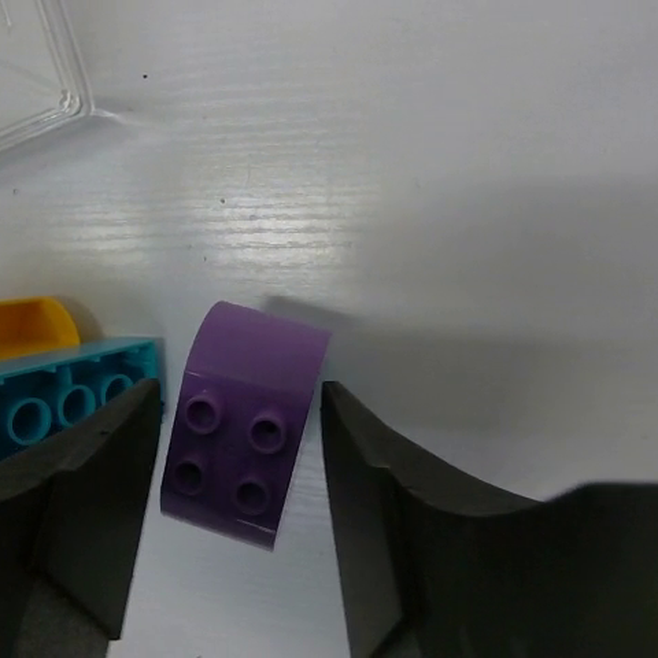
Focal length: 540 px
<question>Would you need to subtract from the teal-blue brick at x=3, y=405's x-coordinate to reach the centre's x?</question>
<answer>no</answer>
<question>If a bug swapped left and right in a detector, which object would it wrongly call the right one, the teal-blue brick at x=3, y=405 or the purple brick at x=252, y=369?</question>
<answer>the teal-blue brick</answer>
